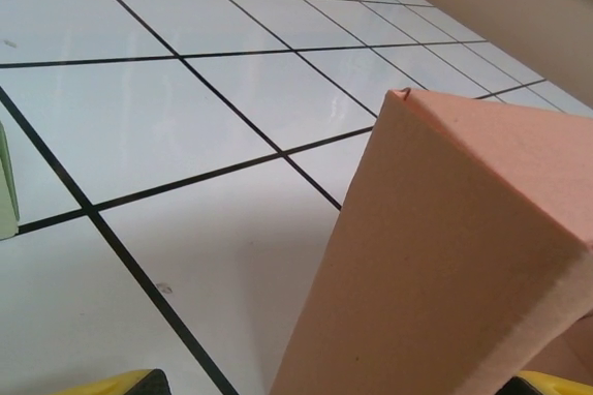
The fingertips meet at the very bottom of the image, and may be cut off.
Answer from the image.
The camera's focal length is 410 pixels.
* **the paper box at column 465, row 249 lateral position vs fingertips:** right by 2 centimetres
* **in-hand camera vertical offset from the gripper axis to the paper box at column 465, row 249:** up by 5 centimetres
